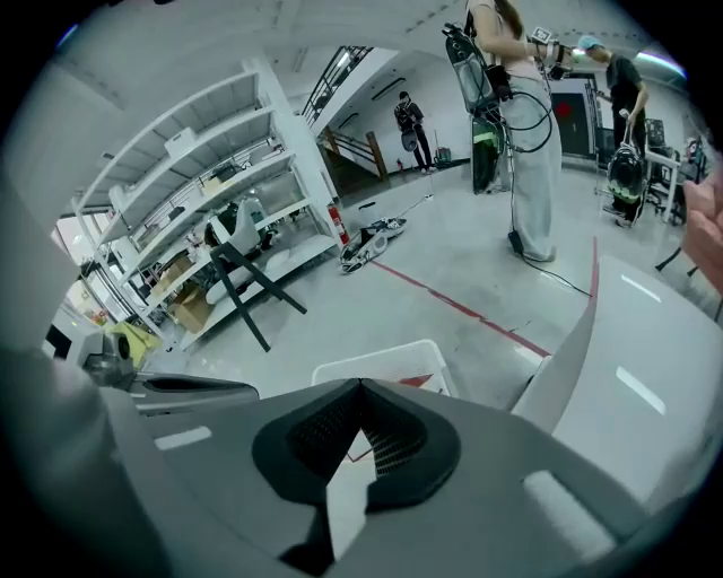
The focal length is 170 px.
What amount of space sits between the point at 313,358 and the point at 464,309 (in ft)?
2.40

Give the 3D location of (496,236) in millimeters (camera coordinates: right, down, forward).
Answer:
(952, -400, 982)

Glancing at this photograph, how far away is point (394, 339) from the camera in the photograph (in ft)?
2.31

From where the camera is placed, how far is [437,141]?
3.02 metres

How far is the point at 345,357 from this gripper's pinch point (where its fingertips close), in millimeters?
661

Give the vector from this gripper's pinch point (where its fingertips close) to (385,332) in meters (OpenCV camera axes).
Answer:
(0.118, 0.123, 0.643)

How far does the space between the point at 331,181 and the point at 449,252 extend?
331.1cm

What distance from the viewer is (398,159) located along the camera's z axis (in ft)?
13.83

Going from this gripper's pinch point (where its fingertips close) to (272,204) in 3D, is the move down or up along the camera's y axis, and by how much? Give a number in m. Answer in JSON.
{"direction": "up", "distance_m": 0.760}

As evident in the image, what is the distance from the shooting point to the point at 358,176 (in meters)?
3.98

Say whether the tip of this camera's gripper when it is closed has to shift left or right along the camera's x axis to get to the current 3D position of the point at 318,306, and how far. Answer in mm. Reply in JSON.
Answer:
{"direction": "left", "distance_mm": 275}

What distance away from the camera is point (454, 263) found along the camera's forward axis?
3.060 feet

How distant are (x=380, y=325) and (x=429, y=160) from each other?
398.1cm

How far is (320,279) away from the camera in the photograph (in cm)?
138.5

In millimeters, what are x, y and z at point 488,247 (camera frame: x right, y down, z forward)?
(818, -293, 926)

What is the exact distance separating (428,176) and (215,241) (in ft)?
9.68

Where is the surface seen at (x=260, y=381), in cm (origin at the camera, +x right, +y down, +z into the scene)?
(-53.1, 46.4, 77.0)

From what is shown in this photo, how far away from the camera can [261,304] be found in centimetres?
145.8

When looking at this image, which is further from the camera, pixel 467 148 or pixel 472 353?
pixel 467 148

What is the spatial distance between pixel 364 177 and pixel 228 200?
144.62 inches

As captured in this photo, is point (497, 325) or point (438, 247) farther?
point (438, 247)

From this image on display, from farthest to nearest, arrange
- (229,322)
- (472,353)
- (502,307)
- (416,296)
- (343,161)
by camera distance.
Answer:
(343,161) > (229,322) > (416,296) > (502,307) > (472,353)

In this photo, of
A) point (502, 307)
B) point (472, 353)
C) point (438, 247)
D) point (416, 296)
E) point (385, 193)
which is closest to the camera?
point (472, 353)

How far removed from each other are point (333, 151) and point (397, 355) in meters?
6.03

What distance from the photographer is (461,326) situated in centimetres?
62.6

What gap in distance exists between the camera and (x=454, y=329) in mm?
631

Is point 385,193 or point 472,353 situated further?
point 385,193
